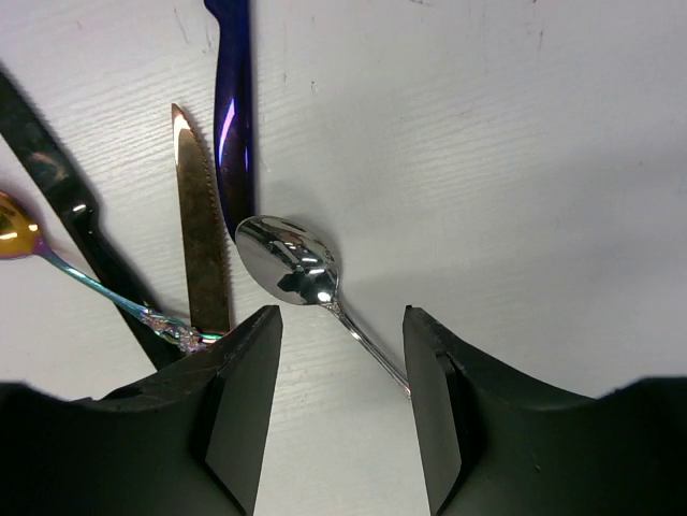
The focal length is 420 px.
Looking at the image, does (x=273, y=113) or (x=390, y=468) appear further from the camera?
(x=390, y=468)

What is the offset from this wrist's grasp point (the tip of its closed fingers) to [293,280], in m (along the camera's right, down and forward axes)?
(-0.019, -0.011, 0.028)

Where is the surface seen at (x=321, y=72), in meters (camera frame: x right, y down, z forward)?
(-0.008, -0.077, 0.176)

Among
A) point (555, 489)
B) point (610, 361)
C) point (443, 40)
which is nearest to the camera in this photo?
point (555, 489)

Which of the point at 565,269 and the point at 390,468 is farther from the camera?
the point at 390,468

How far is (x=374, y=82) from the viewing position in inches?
6.92

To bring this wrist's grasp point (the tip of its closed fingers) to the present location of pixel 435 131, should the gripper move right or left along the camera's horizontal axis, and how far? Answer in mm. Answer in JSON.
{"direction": "right", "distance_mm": 40}

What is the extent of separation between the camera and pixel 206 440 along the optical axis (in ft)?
0.24

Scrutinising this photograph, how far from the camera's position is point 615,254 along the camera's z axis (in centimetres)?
18.5

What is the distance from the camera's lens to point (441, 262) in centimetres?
19.0

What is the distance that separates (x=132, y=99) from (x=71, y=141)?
35 mm

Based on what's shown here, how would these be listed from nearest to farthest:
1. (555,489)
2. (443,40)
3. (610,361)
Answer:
(555,489) → (443,40) → (610,361)

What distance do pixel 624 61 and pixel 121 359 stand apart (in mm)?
263

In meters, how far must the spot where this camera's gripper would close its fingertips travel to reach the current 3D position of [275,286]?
0.04

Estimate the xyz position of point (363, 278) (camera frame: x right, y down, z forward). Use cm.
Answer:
(1.1, 1.0, 19.4)

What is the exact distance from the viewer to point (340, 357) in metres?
0.20

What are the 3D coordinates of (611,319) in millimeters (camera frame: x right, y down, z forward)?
(124, 29, 191)

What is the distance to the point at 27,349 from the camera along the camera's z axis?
0.21 meters

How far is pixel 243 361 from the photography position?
0.10 metres

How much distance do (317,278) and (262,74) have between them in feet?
0.29

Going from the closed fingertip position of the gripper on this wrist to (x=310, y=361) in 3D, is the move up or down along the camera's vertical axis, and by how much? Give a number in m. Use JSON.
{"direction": "down", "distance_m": 0.030}

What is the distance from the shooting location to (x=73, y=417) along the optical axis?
1.69 inches

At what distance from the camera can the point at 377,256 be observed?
19.2cm

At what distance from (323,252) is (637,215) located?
136 millimetres

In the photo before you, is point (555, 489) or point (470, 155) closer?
point (555, 489)

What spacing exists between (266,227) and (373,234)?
1.87 inches
